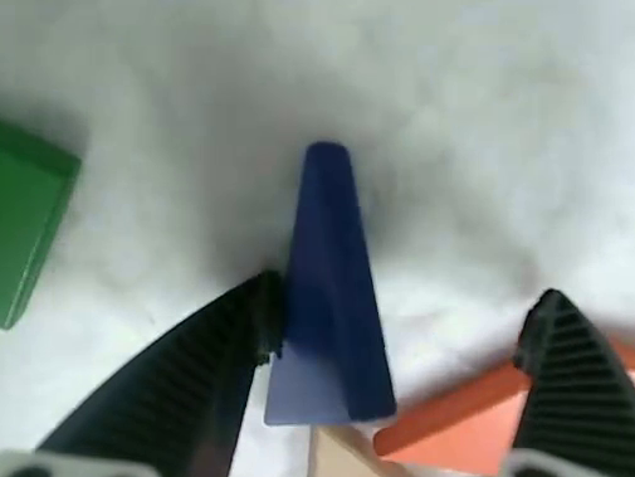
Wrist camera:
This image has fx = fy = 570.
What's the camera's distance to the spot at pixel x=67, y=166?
95mm

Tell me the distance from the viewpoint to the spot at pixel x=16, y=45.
90mm

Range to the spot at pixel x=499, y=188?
106mm

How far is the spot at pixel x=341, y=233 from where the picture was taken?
95mm

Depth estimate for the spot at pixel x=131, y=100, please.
95mm

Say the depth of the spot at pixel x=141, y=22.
90mm

